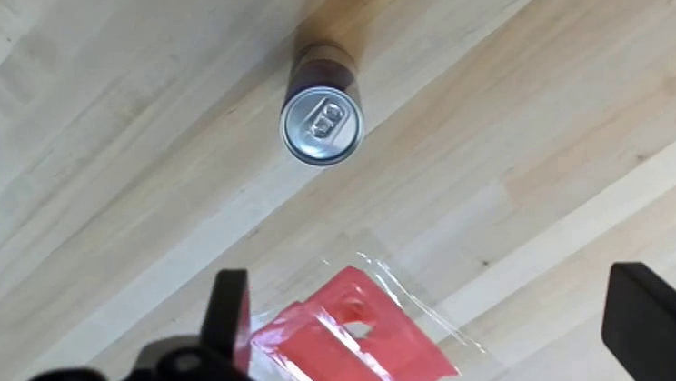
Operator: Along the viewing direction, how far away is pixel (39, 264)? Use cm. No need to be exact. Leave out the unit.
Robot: 59
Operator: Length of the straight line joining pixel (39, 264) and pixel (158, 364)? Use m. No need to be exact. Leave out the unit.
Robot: 0.54
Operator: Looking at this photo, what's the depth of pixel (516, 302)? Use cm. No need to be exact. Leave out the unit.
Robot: 61
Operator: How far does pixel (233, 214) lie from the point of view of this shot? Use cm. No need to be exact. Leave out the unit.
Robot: 57
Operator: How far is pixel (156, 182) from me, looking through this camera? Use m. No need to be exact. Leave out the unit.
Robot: 0.56
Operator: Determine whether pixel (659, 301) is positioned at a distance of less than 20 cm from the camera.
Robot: yep
